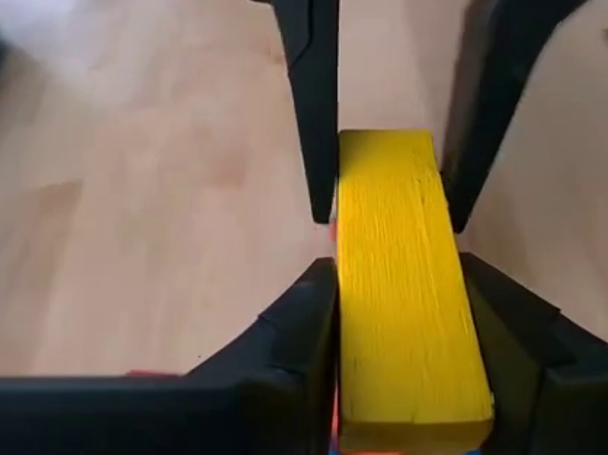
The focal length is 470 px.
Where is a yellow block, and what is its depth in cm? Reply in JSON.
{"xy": [416, 399], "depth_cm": 7.6}
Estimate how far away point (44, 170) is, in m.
0.26
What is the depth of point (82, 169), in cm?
25.3
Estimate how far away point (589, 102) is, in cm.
21.4
